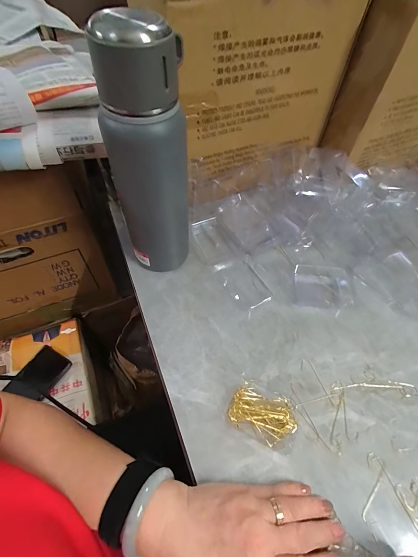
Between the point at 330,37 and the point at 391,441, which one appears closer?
the point at 391,441

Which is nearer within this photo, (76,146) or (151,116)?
(151,116)

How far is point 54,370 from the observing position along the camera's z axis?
59.1 centimetres

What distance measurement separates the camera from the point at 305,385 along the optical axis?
1.095ft

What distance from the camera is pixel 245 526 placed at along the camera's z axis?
9.08 inches

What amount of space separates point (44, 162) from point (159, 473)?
358 millimetres

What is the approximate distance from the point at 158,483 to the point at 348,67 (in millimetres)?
587

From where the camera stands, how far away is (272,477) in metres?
0.28

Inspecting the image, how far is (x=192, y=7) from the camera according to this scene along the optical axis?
30.3 cm

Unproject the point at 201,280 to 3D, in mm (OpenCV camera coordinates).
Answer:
(-11, 3, 417)

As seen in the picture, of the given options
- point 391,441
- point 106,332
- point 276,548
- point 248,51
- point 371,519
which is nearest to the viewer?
point 276,548

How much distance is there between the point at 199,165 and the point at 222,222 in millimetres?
97

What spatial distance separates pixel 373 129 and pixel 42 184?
21.08 inches

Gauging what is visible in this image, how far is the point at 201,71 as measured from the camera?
1.305 feet

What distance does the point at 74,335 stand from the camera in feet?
2.12

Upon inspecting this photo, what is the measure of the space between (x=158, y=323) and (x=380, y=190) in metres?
0.45

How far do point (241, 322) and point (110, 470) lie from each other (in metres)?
0.22

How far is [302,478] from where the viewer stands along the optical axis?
280 millimetres

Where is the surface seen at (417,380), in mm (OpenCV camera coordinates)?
(256, 126, 343)

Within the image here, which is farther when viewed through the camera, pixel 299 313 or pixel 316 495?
pixel 299 313

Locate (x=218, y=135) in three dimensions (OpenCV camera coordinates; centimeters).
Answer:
(1.4, -21.2, 41.7)

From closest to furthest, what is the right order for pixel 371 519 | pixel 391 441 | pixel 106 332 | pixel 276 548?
pixel 276 548, pixel 371 519, pixel 391 441, pixel 106 332

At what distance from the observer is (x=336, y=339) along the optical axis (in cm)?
37.0
